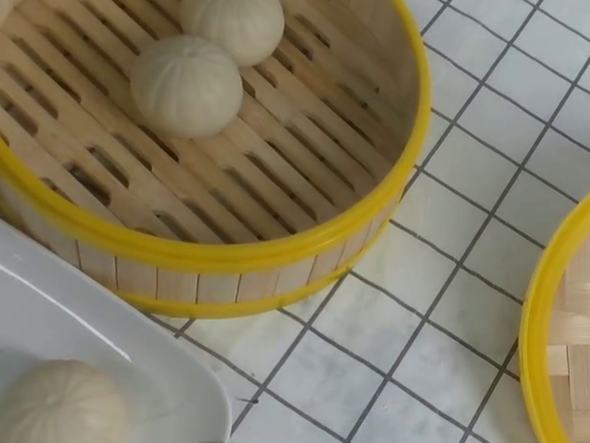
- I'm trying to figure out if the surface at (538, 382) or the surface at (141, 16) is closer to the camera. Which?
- The surface at (538, 382)
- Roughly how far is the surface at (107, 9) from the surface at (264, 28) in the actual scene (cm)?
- 8.8cm
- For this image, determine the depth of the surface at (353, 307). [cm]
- 44.3cm
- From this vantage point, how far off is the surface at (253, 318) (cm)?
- 43.4cm
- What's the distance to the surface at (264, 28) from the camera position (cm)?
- 45.6cm
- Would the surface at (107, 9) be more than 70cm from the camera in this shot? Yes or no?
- No
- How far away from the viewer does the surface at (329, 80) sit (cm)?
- 48.0cm
